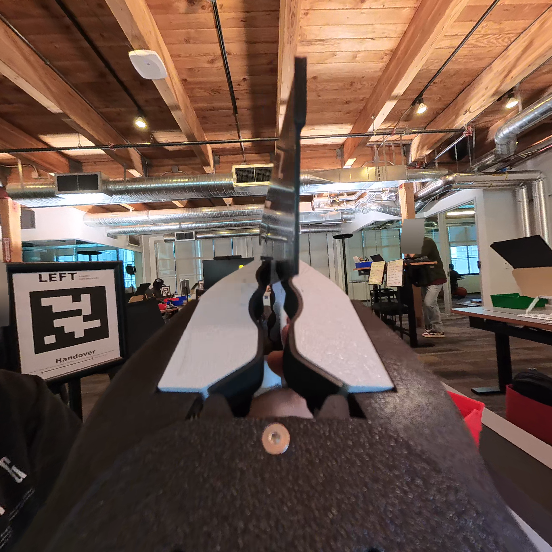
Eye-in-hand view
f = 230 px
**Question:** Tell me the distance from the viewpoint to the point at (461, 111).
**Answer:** 3.18m

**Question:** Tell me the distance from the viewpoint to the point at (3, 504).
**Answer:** 0.24m

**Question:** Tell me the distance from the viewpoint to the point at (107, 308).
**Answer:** 0.67m

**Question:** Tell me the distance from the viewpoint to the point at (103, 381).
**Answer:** 2.87m

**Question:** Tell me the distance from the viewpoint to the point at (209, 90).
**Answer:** 2.84m

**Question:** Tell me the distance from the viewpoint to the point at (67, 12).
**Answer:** 1.91m

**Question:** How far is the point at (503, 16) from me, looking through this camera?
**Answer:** 2.24m

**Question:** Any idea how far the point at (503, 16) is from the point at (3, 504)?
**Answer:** 4.20m

